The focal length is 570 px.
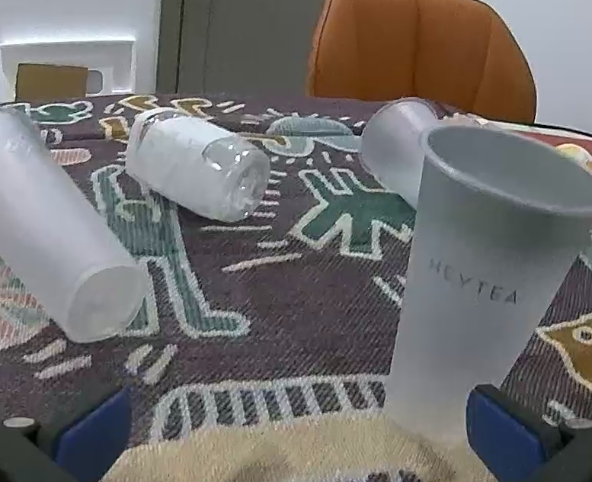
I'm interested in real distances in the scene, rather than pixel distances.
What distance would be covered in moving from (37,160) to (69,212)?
58 millimetres

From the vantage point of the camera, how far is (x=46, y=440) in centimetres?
9.7

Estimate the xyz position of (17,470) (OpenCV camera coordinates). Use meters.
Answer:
(-0.043, 0.035, 0.075)

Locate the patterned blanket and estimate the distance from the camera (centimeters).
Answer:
(276,356), 31.6 centimeters

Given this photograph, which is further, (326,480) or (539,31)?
(539,31)

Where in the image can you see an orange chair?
(420, 50)

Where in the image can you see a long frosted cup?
[41,218]

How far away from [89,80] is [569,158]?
1.711m

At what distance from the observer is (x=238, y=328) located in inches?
13.11

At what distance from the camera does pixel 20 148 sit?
0.340 metres

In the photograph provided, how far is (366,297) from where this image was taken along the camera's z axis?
0.376m

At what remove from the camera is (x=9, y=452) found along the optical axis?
0.080 metres

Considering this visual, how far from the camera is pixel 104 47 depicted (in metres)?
1.649

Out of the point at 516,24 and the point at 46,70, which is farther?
the point at 46,70

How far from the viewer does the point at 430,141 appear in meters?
0.222

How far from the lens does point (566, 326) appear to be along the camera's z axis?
36.9 centimetres

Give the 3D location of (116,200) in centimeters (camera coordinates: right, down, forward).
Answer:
(-14.1, -3.2, 43.2)

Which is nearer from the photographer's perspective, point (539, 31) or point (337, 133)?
point (337, 133)

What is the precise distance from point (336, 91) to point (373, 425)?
70.8 centimetres

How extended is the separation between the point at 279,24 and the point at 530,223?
1762mm

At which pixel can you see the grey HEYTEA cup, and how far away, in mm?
[491,272], 207 mm
